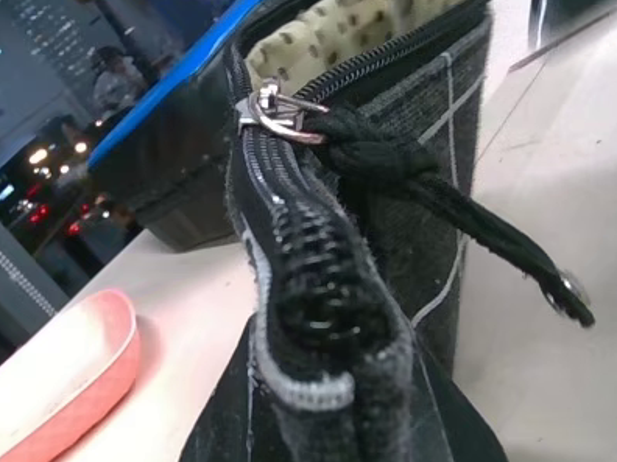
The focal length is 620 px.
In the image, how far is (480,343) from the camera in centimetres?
20.8

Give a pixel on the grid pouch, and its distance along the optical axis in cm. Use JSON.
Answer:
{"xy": [393, 140], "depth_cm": 9.1}

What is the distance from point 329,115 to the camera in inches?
3.43

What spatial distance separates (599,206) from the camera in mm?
239

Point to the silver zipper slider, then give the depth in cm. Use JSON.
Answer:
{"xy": [282, 112], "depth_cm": 8.5}

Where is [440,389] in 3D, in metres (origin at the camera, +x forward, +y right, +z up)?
(0.074, 0.016, -0.019)

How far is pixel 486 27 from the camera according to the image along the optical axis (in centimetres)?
13.9

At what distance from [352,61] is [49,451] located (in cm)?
29.2

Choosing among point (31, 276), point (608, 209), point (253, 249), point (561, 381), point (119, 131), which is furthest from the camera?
point (31, 276)

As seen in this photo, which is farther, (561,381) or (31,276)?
(31,276)

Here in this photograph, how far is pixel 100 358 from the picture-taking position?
15.14 inches

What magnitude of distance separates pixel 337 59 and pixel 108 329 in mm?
296

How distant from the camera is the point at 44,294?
0.769 metres

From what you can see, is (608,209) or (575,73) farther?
(575,73)

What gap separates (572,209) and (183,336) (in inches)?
8.64

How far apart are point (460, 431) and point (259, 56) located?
0.334 ft

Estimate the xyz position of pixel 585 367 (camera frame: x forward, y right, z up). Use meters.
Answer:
(0.178, 0.078, -0.039)

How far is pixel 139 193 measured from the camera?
46.4cm

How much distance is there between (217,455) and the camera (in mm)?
65
